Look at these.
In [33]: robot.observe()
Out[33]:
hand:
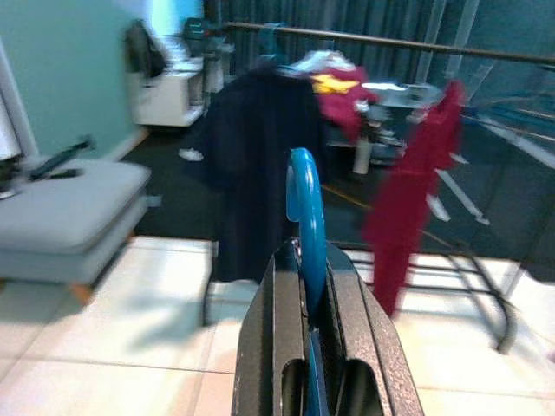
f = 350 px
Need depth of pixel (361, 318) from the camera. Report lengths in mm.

72

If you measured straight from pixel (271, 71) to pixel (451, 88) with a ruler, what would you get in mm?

449

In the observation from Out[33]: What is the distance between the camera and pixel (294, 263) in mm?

82

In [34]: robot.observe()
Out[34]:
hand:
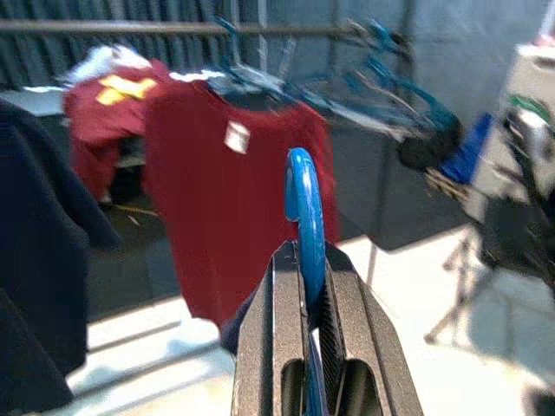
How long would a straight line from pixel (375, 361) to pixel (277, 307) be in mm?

22

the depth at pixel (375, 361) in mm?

66

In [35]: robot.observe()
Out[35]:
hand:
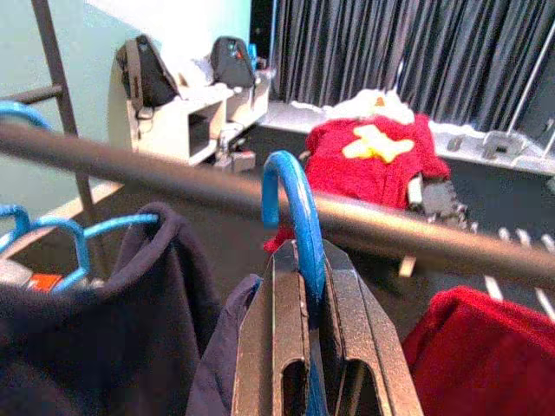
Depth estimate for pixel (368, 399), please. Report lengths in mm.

64

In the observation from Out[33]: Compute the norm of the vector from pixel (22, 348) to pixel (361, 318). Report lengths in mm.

1311

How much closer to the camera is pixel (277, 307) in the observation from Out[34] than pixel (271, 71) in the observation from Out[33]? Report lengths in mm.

767

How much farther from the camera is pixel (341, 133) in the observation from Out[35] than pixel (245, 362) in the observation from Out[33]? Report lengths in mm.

1412

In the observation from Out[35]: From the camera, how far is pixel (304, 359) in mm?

63

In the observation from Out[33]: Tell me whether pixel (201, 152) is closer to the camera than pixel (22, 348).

yes

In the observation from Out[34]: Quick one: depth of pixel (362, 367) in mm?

66

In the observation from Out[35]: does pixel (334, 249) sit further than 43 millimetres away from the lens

yes

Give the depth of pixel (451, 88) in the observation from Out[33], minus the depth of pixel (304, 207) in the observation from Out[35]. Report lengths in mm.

800

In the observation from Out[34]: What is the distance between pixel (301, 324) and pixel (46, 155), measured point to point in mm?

684

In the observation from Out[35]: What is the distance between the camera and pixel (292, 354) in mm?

64

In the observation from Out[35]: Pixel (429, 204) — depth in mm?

1185

